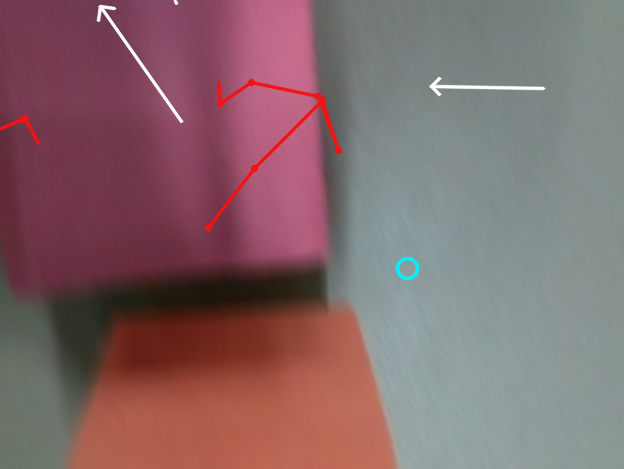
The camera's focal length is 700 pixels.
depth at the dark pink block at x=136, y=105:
11.8 centimetres.
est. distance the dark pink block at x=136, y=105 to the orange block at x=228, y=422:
6.0 centimetres.
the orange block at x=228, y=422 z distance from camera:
13.1 centimetres.
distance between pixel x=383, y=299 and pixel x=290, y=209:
7.9 centimetres.
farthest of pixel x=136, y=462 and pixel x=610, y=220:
Pixel x=610, y=220.
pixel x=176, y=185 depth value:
12.2 centimetres.
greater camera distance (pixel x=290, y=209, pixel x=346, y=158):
Pixel x=346, y=158.
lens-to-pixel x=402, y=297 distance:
19.8 centimetres.
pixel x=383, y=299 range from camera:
19.8 centimetres.
